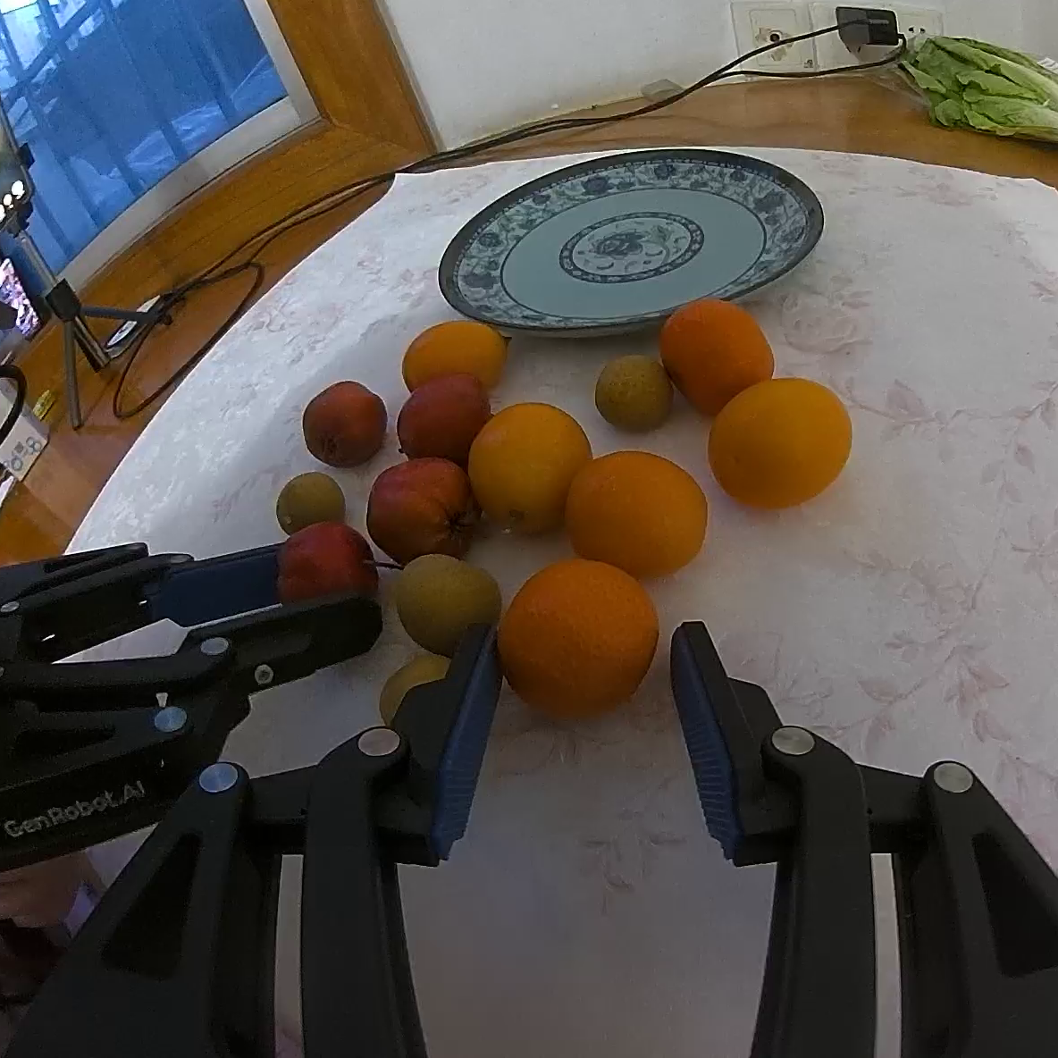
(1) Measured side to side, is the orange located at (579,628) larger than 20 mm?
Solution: yes
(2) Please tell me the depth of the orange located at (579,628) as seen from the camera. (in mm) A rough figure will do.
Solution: 105 mm
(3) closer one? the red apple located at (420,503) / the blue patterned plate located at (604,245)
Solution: the red apple
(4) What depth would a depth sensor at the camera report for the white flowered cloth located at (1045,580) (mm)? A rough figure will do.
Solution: 109 mm
